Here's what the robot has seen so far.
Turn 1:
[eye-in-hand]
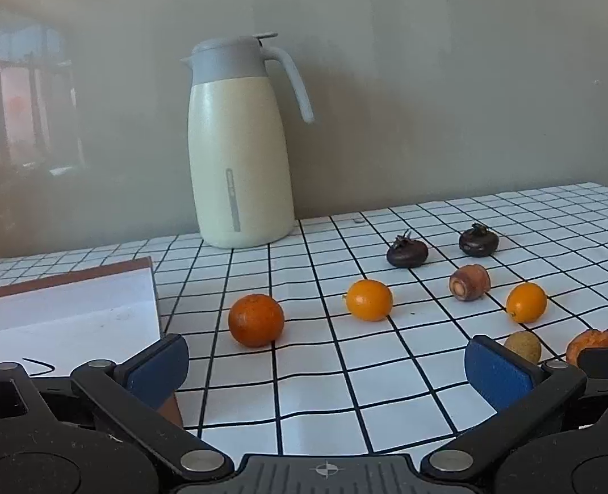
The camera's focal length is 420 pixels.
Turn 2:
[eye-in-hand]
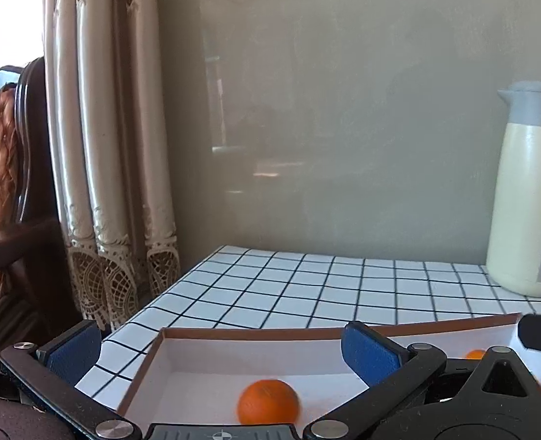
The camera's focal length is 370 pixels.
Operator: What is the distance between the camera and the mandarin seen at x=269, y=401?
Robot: Somewhere near 22.0 cm.
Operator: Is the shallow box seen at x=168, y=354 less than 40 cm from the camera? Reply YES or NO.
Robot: YES
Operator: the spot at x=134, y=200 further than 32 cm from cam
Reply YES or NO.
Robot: YES
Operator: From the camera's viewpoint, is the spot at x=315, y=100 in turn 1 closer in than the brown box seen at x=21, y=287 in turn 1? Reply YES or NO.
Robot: NO
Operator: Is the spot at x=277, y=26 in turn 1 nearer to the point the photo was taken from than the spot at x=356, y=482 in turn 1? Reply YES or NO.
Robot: NO
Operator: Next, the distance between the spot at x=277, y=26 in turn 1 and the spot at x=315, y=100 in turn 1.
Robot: ~13.3 cm
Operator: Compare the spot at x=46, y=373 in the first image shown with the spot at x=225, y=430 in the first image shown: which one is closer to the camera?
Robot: The nearer one is the spot at x=225, y=430 in the first image shown.
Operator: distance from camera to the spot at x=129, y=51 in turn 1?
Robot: It's 58.3 cm away.
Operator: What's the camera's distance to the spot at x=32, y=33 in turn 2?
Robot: The spot at x=32, y=33 in turn 2 sits about 85.2 cm away.
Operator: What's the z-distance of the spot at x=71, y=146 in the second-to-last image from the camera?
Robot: The depth is 61.6 cm.
